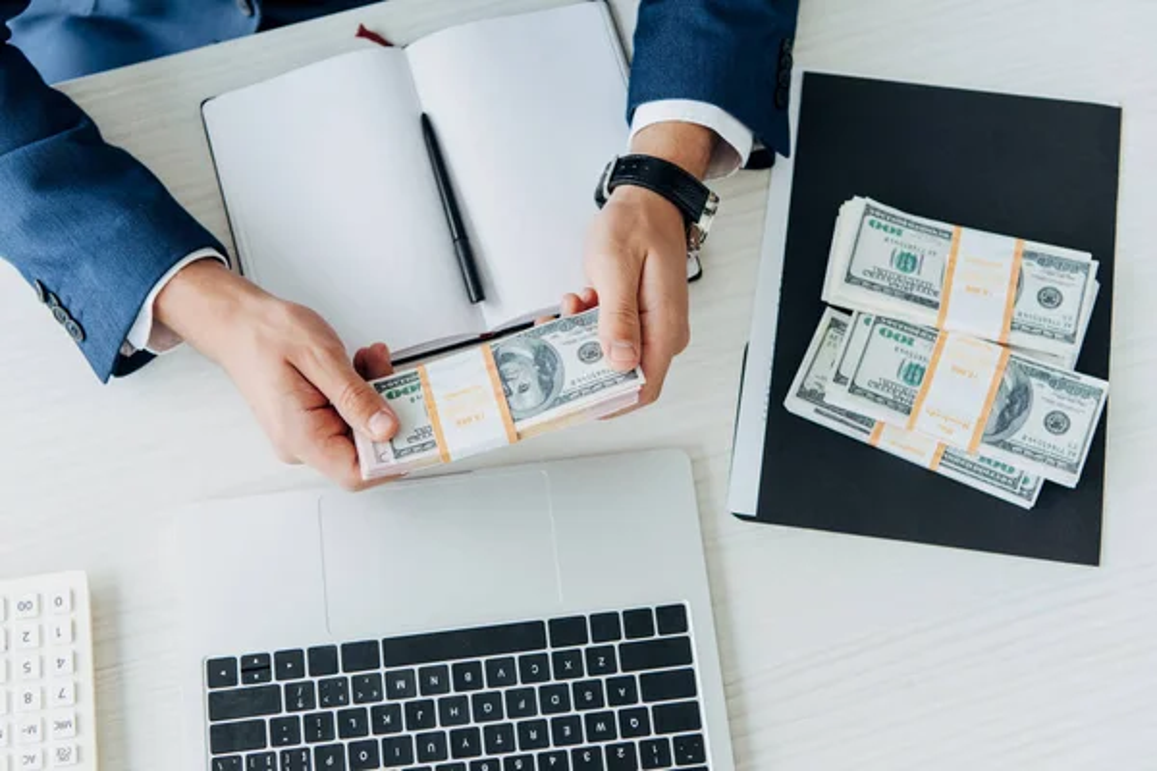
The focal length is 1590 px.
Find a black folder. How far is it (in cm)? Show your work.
Pixel: (967, 189)
Edge pixels: (909, 540), (959, 93)
Apparent size = √((959 − 909)² + (540 − 93)²) = 450 px
Physical size ≈ 27.3 cm
Depth = focal length × physical size ÷ apparent size = 1590 × 27.3 ÷ 450 = 96.5 cm
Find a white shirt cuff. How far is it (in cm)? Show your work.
Pixel: (702, 118)
Edge pixels: (641, 105), (751, 153)
Apparent size = √((751 − 641)² + (153 − 105)²) = 120 px
Physical size ≈ 7.2 cm
Depth = focal length × physical size ÷ apparent size = 1590 × 7.2 ÷ 120 = 95.4 cm
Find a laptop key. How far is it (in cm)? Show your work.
Pixel: (465, 644)
Edge pixels: (384, 654), (544, 635)
Apparent size = √((544 − 384)² + (654 − 635)²) = 161 px
Physical size ≈ 8.9 cm
Depth = focal length × physical size ÷ apparent size = 1590 × 8.9 ÷ 161 = 87.9 cm
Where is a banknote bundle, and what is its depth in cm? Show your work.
Pixel: (968, 396)
Edge pixels: (837, 353), (1092, 434)
Apparent size = √((1092 − 837)² + (434 − 353)²) = 268 px
Physical size ≈ 15.6 cm
Depth = focal length × physical size ÷ apparent size = 1590 × 15.6 ÷ 268 = 92.6 cm
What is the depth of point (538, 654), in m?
0.88
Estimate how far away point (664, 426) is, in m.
0.93
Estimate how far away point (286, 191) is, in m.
0.94
